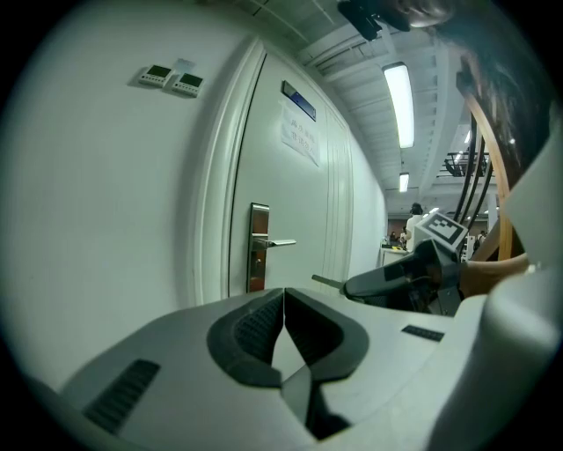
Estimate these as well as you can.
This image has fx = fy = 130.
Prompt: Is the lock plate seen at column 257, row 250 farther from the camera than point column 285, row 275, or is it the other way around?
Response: My answer is point column 285, row 275.

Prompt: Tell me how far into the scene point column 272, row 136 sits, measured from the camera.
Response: Somewhere near 464 millimeters.

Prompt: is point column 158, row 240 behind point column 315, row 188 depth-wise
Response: no

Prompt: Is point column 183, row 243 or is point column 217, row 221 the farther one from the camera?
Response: My answer is point column 217, row 221.

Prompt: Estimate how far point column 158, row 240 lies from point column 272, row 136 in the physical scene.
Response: The distance is about 504 millimeters.

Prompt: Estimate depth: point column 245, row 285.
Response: Close to 408 millimeters.

